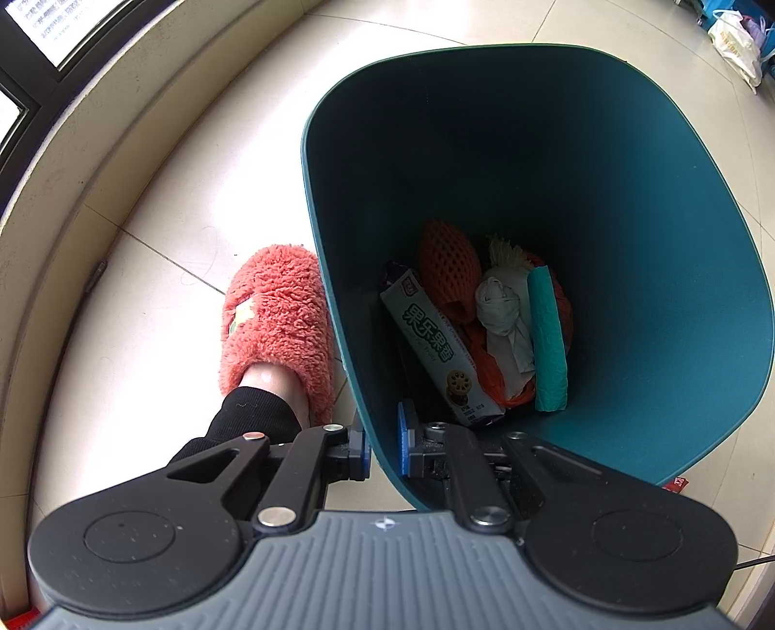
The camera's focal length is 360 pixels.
Distance of the teal cloth from the lens? -> 323 mm
How far is the fuzzy coral slipper from where the picture was taken? -> 359 mm
Work out how far the teal trash bin is from the camera's viewpoint. -> 234 mm
Any idea how far the teal cloth near x=547, y=333 is from the biscuit box near x=426, y=329? -> 120 mm
